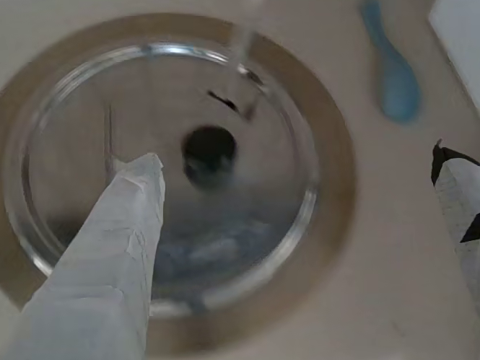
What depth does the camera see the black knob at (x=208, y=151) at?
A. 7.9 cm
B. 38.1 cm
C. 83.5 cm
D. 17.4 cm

B

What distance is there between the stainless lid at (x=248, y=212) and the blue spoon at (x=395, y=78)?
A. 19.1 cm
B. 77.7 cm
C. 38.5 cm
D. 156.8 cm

A

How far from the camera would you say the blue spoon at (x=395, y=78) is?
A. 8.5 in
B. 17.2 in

B

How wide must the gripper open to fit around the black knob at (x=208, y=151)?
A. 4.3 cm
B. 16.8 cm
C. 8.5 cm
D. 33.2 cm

A

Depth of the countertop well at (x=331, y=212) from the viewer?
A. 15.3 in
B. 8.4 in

A

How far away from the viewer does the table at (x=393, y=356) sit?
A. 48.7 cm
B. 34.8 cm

B

